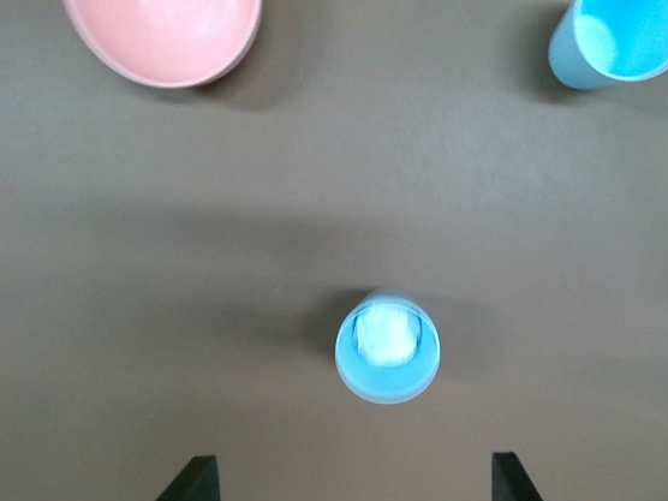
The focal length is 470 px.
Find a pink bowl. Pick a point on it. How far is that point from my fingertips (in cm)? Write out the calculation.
Where the fingertips would meet: at (356, 459), depth ≈ 16.4 cm
Pink bowl: at (159, 42), depth ≈ 35.1 cm
Forward = object depth - fingertip depth = 35.1 - 16.4 = 18.7 cm
Right of the fingertips ≈ -16.3 cm
Down from the fingertips ≈ -24.9 cm
Straight-line distance = √(forward² + right² + down²) = √(18.7² + (-16.3)² + (-24.9)²) = 35.1 cm
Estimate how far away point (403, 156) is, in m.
0.38
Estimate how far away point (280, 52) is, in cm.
36.2
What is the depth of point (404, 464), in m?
0.45
